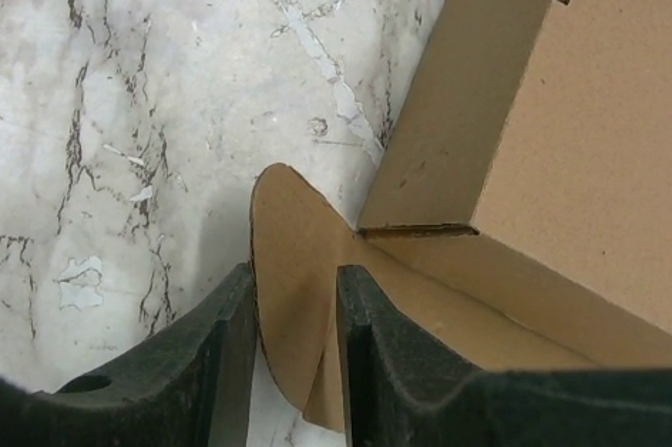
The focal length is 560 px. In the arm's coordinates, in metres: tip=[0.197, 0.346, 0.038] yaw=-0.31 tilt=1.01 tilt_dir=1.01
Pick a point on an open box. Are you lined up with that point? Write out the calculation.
Open box: pixel (634, 145)
Where the gripper would land if lowered straight down: (281, 271)
Offset right in the picture ~ 0.075 m
Offset up in the picture ~ 0.031 m
Picture right, in the arm's axes = (cos(yaw), sin(yaw)) = (cos(-0.31), sin(-0.31)) = (0.952, -0.305)
Picture up, in the arm's axes = (-sin(yaw), cos(yaw)) = (0.305, 0.952)
Move = offset right * picture right + offset up * picture up = 0.075 * (0.952, -0.305) + 0.031 * (0.305, 0.952) = (0.081, 0.007) m
Goal = tip + move = (0.197, 0.346) + (0.081, 0.007) = (0.278, 0.353) m
Length of the move = sqrt(0.081**2 + 0.007**2) = 0.081 m
Lined up (within 0.02 m)? 0.081 >= 0.02, so no
